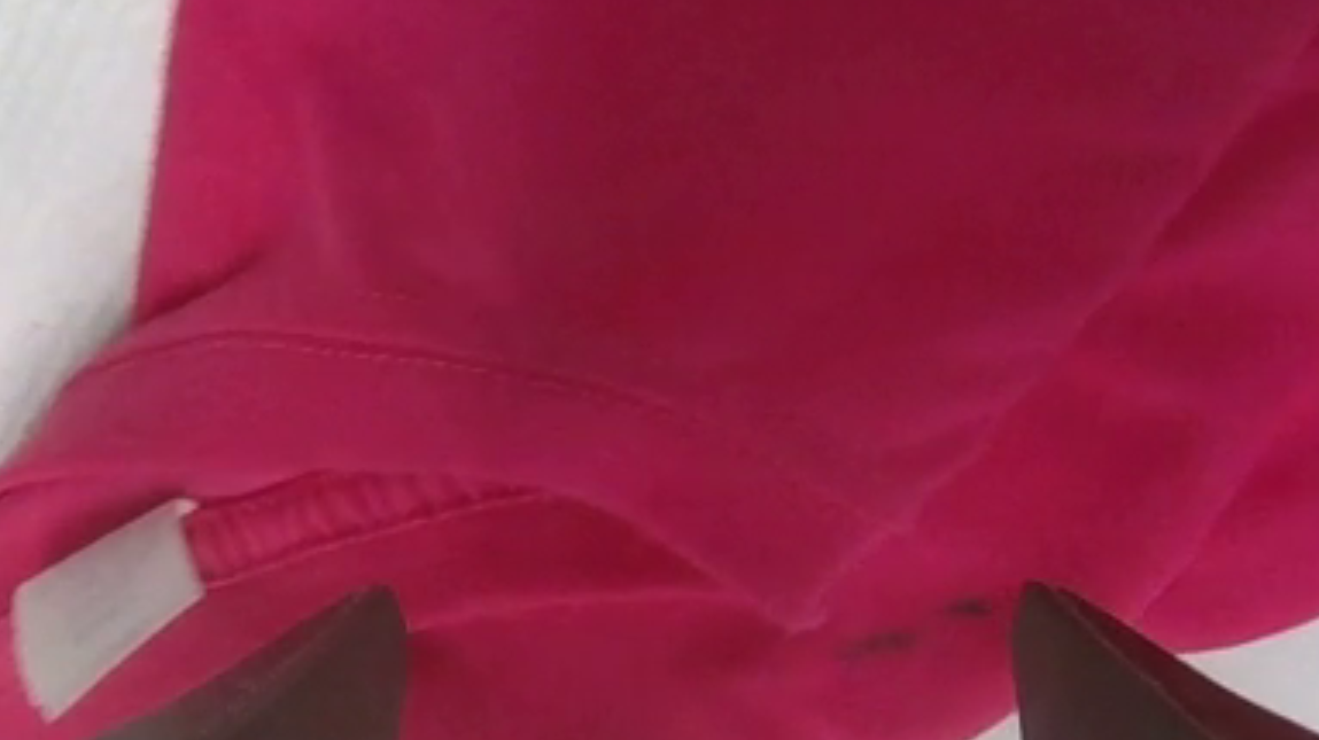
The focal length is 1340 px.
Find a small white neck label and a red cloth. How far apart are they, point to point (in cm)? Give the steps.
Small white neck label: pixel (87, 614), depth ≈ 17.9 cm
Red cloth: pixel (828, 142), depth ≈ 15.3 cm
Difference in the image plane ≈ 11.3 cm
Depth difference = 17.9 − 15.3 = 2.6 cm
Total distance = √(difference in the image plane² + depth difference²) = √(11.3² + 2.6²) = 11.6 cm
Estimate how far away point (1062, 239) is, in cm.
15.6
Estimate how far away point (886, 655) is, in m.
0.208
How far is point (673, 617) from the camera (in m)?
0.206
